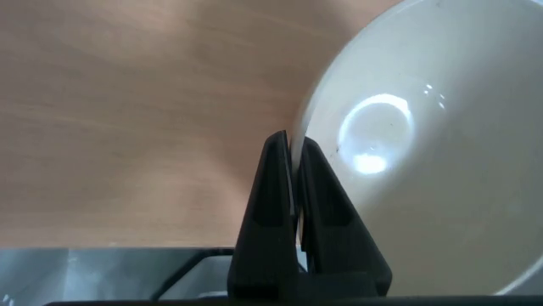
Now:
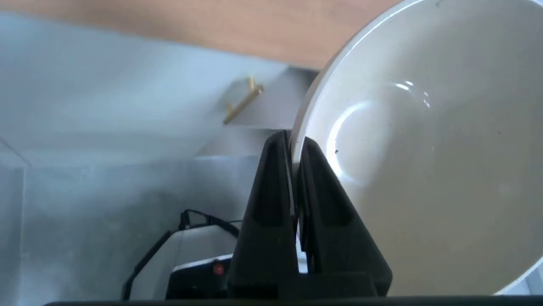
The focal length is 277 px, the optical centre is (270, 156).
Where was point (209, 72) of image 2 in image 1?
hidden
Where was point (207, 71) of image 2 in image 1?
hidden
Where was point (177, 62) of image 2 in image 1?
hidden
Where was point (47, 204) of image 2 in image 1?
hidden
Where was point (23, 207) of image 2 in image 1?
hidden
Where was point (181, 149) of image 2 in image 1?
hidden
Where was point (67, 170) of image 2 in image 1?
hidden
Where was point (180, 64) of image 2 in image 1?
hidden
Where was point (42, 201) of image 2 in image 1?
hidden
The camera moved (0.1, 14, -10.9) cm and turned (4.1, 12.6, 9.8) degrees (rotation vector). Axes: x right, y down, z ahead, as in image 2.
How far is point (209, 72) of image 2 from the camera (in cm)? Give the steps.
Same point in image 1: hidden, so can't triangulate
Depth by eye ≈ 38.3 cm
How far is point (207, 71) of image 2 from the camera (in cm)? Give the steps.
Same point in image 1: hidden, so can't triangulate
Depth by eye ≈ 38.0 cm
